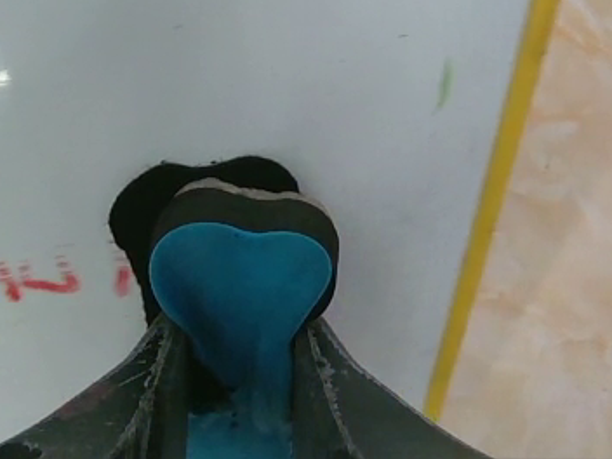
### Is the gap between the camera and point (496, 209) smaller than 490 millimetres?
Yes

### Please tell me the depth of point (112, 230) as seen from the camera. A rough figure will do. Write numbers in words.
One hundred thirty-one millimetres

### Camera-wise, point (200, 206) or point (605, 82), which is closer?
Point (200, 206)

